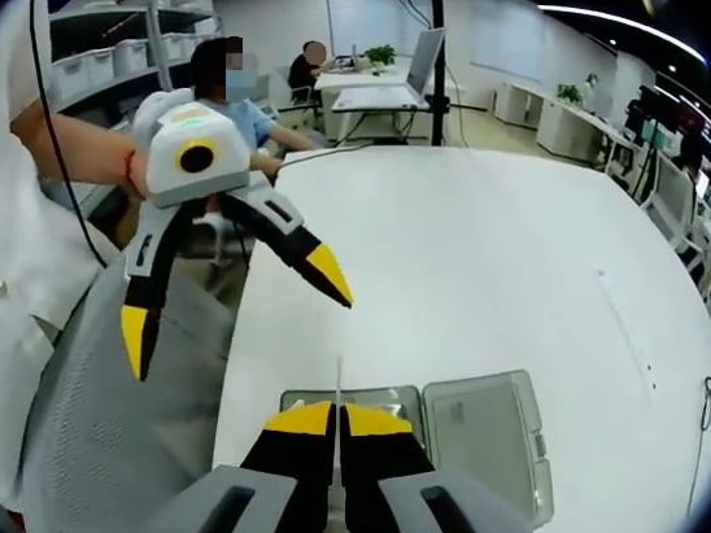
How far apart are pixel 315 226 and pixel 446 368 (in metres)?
0.292

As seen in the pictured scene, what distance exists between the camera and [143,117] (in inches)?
4.84

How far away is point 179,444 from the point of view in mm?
189

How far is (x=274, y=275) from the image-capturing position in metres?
0.363

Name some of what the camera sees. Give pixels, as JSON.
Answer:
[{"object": "thin clear divider", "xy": [339, 392]}]

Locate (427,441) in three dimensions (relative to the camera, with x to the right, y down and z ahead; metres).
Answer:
(0.060, 0.137, 0.180)

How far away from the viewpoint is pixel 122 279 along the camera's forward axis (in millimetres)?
191

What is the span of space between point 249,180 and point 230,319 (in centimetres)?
19.1

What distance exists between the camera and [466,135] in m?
2.937

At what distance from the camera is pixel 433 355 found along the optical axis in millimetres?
273

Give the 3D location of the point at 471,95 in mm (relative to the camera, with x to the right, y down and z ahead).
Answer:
(2053, -2975, 3773)

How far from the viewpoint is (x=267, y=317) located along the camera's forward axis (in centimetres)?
31.4

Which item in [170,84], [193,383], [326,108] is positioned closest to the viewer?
[193,383]

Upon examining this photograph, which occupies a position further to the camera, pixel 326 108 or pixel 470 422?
pixel 326 108

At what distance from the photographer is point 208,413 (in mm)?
239

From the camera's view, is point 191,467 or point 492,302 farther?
point 492,302

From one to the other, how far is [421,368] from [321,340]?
0.368 ft

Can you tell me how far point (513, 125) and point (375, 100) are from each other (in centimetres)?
435.0
